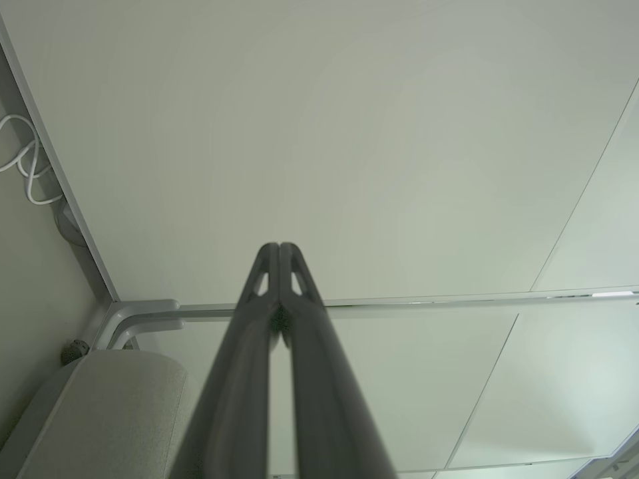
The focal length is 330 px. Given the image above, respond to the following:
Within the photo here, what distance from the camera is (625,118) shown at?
0.703 m

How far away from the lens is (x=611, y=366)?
1.214 metres

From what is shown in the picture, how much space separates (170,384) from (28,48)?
0.674 meters

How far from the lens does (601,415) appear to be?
143.4 centimetres

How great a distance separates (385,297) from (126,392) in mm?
673

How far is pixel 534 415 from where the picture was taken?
54.38 inches

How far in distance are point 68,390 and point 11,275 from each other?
0.256m

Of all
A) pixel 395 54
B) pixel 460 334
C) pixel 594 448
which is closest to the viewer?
pixel 395 54

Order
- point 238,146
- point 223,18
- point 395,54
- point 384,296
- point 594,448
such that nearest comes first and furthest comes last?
point 223,18 < point 395,54 < point 238,146 < point 384,296 < point 594,448

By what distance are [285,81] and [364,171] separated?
0.249m

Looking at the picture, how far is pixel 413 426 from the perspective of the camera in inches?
53.39

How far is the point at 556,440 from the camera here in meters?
1.539

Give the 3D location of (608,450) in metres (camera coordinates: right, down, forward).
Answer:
(1.420, 1.039, 1.670)

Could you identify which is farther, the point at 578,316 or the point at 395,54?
the point at 578,316

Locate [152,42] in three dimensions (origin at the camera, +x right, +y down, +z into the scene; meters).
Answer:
(-0.290, -0.345, 0.524)

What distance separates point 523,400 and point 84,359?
1472mm

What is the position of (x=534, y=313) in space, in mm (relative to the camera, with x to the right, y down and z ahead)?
(629, 217, 1008)

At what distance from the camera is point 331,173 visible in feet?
2.329

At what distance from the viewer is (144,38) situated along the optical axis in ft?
1.702

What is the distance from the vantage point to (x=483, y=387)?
1.225 meters

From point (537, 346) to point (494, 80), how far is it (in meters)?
0.883

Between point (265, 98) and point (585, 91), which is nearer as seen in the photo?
point (265, 98)

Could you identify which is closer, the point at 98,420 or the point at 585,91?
the point at 98,420
